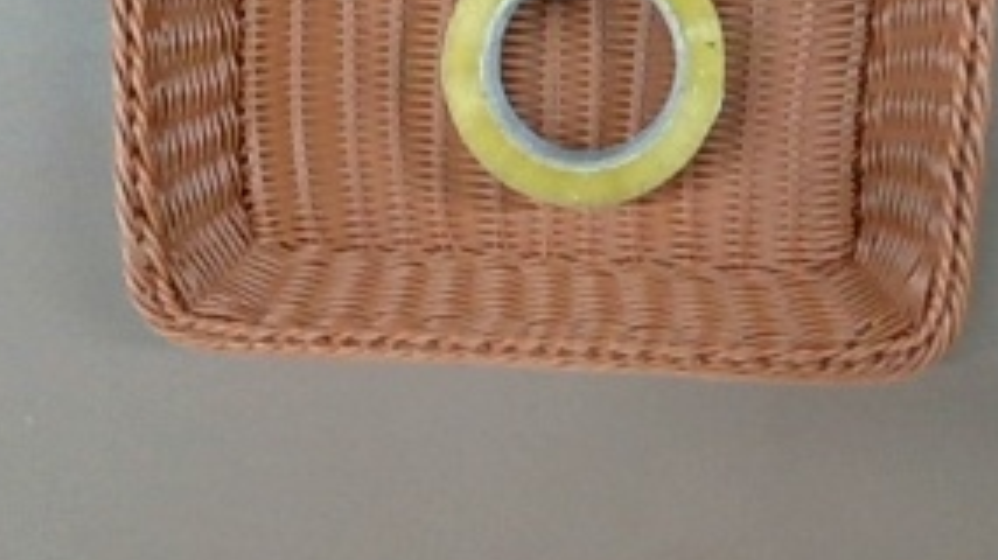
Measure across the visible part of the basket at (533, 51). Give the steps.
Actual size ~ 34.9 cm
Edge pixels: (112, 35), (990, 70)
Size in the image = sqrt((990 - 112)**2 + (70 - 35)**2) = 879 px
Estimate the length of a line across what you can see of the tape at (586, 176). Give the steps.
Actual size ~ 11.2 cm
Edge pixels: (442, 64), (723, 64)
Size in the image = 723 - 442 = 281 px
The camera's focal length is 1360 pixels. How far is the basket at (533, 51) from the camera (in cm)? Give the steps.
Depth = focal length * actual size / size in the image = 1360 * 34.9 / 879 = 54.0 cm
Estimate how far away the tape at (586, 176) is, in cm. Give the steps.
Depth = focal length * actual size / size in the image = 1360 * 11.2 / 281 = 54.2 cm
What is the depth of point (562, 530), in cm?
63.7
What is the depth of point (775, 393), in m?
0.622
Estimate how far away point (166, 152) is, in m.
0.566
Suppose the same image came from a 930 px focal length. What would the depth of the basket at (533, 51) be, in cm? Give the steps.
Depth = focal length * actual size / size in the image = 930 * 34.9 / 879 = 36.9 cm
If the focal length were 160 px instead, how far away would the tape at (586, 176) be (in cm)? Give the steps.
Depth = focal length * actual size / size in the image = 160 * 11.2 / 281 = 6.4 cm
